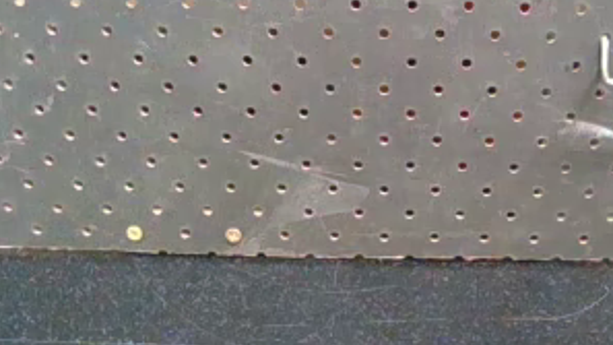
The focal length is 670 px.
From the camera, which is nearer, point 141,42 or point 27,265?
point 141,42

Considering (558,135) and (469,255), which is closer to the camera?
(558,135)

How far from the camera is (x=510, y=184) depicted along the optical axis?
32.6 centimetres

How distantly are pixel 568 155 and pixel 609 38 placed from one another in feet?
0.196

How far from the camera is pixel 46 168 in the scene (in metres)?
0.361

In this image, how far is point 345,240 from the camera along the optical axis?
0.351 meters

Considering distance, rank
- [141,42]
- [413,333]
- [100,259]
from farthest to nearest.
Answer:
[100,259] > [141,42] > [413,333]

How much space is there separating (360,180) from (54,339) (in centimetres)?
15.8

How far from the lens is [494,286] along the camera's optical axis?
32.8 centimetres

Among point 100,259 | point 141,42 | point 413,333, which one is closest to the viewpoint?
point 413,333

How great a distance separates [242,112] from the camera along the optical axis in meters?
0.334

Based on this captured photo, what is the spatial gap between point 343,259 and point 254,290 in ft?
0.160

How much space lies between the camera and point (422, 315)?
12.43 inches

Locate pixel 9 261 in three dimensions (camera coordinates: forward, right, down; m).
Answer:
(0.376, -0.153, 0.047)

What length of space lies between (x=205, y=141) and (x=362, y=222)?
8.8cm

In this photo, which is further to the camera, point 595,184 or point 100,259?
point 100,259

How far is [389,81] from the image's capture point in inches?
12.50

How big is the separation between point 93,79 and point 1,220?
97 mm

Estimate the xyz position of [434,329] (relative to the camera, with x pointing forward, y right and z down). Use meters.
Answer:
(0.307, 0.060, 0.073)

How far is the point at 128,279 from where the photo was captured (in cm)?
35.5

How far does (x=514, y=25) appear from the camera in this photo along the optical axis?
0.299m

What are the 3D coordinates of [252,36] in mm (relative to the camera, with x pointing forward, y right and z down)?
(320, -23, -63)

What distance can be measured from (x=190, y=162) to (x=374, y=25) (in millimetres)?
115
